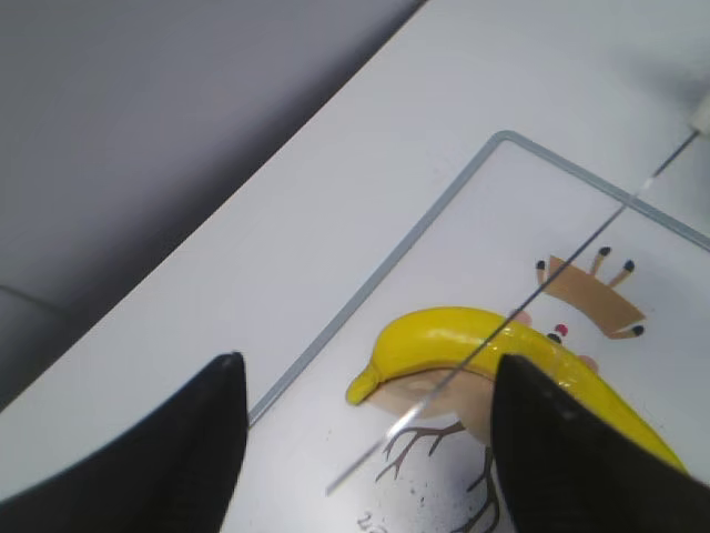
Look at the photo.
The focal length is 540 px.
1. What is the depth value of the surface at (624, 258)? Roughly is fine.
33cm.
2. Give the depth of the surface at (29, 18) relative to the camera. Roughly is fine.
29cm.
3. depth of the surface at (649, 368)
Roughly is fine.
30cm.
4. Find the distance between the surface at (511, 398) and the camera. Roughly is fine.
11cm.
5. the surface at (424, 204) vs the surface at (379, 513), which is further away
The surface at (424, 204).
6. How far does the surface at (262, 56) lie from the point of view of this shot? Roughly is fine.
41cm.
7. How far is it from the surface at (262, 56) over to the surface at (511, 398)? Roughly is fine.
37cm.
